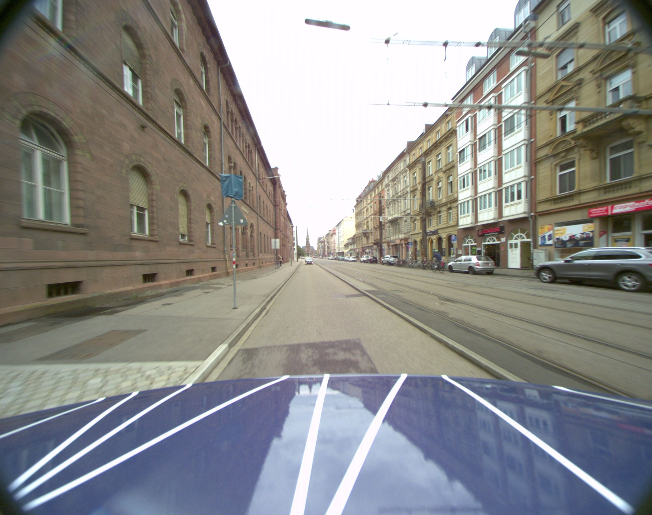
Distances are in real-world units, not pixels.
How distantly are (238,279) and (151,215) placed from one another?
7.52 metres

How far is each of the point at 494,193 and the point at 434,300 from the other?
17980 millimetres

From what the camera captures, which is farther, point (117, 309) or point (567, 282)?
point (567, 282)

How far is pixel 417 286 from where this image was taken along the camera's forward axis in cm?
1135

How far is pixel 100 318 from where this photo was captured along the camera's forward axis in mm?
5761

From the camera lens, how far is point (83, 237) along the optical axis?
21.2ft

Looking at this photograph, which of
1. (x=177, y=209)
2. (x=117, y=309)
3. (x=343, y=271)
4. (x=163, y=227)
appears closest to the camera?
(x=117, y=309)

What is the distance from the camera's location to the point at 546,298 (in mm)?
7780

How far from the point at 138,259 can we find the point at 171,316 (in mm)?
4199

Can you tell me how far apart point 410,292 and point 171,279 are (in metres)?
10.7

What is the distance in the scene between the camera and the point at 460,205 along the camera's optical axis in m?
24.6

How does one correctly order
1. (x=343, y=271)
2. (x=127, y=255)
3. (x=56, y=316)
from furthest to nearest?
(x=343, y=271), (x=127, y=255), (x=56, y=316)

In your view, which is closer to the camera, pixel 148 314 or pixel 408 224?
pixel 148 314

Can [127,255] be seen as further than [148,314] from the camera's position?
Yes

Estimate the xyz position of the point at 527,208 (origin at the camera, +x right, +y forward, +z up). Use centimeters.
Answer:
(1524, 1740, 389)

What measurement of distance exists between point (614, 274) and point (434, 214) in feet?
73.9

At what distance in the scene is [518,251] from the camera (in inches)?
734

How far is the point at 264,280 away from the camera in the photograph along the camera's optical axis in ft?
52.5

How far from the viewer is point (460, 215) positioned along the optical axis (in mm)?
24650

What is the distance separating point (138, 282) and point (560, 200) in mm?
24104

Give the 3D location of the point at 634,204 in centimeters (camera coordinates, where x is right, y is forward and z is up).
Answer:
(1581, 1180, 284)

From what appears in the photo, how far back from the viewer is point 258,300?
8.81m

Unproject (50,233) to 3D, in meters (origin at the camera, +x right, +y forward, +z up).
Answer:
(-6.81, 5.64, 0.66)
